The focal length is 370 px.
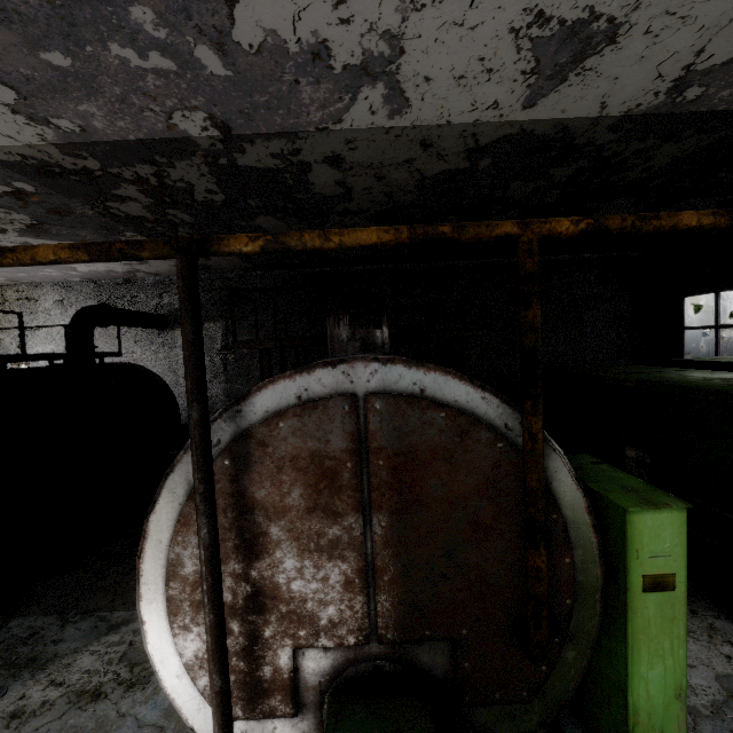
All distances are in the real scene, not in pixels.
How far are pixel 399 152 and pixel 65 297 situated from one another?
14686 mm

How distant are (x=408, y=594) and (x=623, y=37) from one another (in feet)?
19.1

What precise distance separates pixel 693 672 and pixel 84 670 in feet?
23.5

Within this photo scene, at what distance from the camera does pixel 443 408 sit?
273cm

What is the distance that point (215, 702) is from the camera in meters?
2.33

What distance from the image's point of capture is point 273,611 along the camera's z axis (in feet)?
9.20

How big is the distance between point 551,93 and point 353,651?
647 centimetres

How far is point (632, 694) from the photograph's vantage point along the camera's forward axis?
2.93m

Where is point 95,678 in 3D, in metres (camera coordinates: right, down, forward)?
(-3.26, 3.76, 4.41)

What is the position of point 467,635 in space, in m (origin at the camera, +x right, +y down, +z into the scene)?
(0.78, 2.07, 2.83)

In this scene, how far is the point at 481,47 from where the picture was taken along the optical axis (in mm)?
3881

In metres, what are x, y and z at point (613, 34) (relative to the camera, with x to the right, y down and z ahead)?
(2.56, -3.45, 3.81)

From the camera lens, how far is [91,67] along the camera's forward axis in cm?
387

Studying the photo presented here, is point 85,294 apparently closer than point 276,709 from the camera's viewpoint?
No

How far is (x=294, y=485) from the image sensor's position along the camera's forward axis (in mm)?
2752

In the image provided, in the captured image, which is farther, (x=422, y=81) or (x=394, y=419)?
(x=422, y=81)

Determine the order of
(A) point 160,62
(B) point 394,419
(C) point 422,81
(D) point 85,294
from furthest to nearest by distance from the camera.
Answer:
(D) point 85,294, (C) point 422,81, (A) point 160,62, (B) point 394,419

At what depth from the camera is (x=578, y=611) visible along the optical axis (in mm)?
2869

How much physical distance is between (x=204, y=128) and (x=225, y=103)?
675mm

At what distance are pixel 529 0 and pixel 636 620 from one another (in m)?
5.43

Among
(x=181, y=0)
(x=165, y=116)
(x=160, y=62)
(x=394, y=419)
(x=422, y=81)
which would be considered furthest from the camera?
(x=165, y=116)

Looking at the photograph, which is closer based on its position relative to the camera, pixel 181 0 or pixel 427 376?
pixel 427 376

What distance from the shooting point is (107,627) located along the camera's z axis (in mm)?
5258
